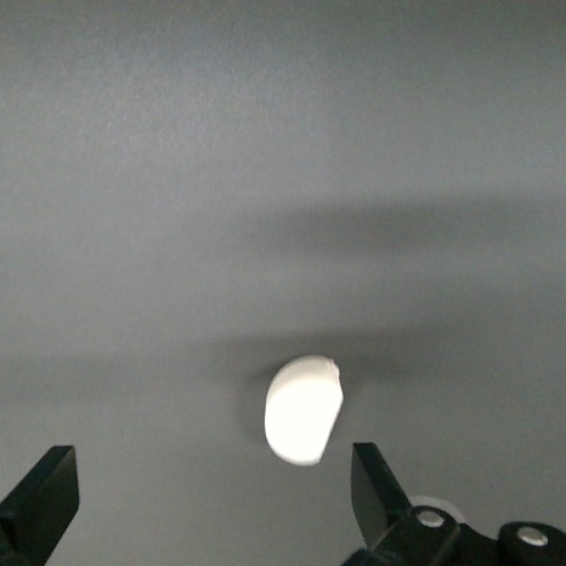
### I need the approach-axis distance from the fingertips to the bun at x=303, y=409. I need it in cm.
~12.4 centimetres

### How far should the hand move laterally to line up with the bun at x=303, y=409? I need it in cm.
4.5 centimetres right

